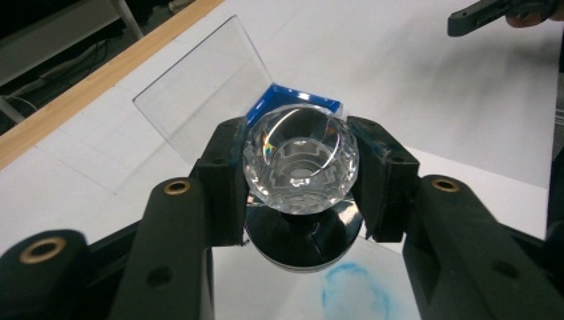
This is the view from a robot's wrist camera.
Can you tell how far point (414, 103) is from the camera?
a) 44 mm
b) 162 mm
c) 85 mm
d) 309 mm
d
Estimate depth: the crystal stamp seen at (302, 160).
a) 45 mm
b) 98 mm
b
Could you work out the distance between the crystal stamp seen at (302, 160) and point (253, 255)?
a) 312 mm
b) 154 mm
b
